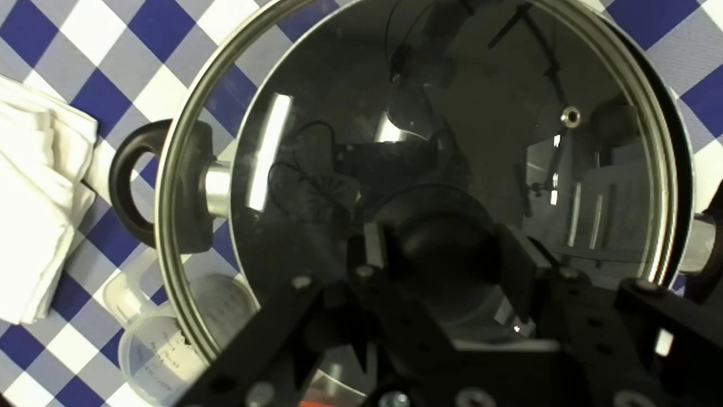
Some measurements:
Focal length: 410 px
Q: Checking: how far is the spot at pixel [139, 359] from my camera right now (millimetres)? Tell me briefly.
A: Measured from the camera, the spot at pixel [139, 359] is 322 millimeters away.
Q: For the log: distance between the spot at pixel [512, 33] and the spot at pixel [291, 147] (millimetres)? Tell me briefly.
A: Straight-line distance, the spot at pixel [512, 33] to the spot at pixel [291, 147]: 116 millimeters.
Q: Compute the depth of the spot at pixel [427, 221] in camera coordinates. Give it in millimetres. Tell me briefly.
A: Relative to the camera, the spot at pixel [427, 221] sits at a depth of 156 millimeters.
